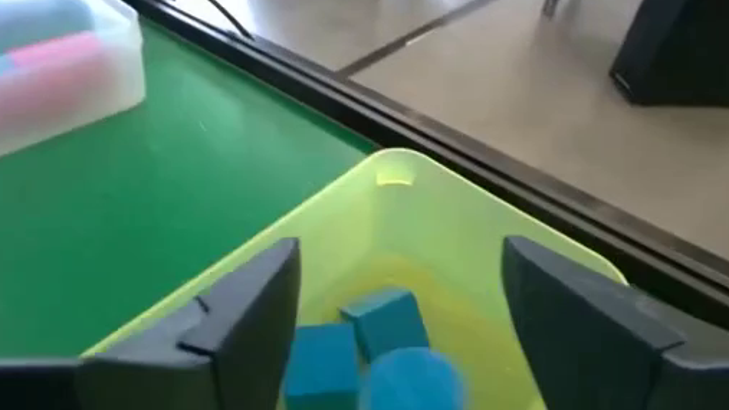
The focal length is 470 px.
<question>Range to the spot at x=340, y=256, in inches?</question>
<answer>Approximately 9.2 inches.</answer>
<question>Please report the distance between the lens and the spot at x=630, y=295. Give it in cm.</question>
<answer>Approximately 7.6 centimeters.</answer>
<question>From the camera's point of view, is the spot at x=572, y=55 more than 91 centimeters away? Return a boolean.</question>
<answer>True</answer>
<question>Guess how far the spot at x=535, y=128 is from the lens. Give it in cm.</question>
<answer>Approximately 179.4 centimeters.</answer>
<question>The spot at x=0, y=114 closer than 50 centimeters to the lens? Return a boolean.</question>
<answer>True</answer>
